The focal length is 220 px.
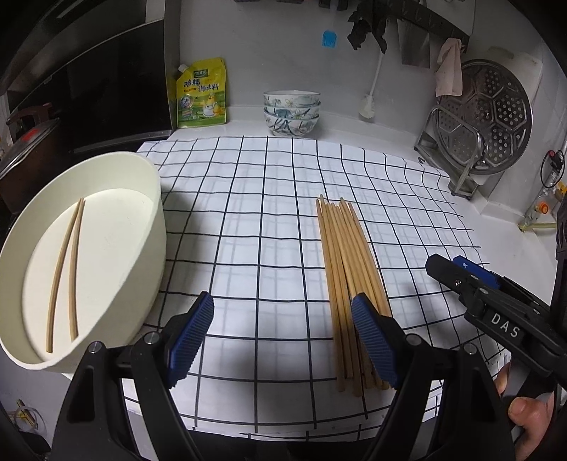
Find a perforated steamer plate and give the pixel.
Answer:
(486, 117)

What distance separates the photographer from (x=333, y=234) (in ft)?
0.85

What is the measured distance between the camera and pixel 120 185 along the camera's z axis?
24.3cm

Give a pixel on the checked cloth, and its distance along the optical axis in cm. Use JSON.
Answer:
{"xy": [269, 227], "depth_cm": 26.0}

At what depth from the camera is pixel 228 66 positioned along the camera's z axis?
379 mm

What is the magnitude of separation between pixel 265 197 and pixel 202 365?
0.22 metres

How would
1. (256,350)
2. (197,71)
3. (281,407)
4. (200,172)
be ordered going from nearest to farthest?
1. (281,407)
2. (256,350)
3. (200,172)
4. (197,71)

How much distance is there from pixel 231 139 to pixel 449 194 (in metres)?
0.48

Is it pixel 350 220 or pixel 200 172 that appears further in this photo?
pixel 200 172

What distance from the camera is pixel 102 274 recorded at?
16.5cm

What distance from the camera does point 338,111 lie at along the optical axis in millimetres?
472

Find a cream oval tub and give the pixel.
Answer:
(89,312)

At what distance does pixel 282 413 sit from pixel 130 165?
31.7 centimetres

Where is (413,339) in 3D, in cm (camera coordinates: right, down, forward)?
(5.2, 4.1, 6.9)

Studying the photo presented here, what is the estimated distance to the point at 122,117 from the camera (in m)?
0.37

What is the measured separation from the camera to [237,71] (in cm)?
39.1

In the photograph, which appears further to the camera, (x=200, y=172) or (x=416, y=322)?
(x=200, y=172)

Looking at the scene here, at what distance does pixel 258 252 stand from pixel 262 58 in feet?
1.46

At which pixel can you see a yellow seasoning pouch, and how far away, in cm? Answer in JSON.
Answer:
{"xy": [201, 94], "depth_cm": 40.6}

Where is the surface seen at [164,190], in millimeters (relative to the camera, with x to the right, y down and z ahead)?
(-177, -70, 285)

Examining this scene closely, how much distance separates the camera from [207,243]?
0.772 feet

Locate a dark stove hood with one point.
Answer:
(82,82)
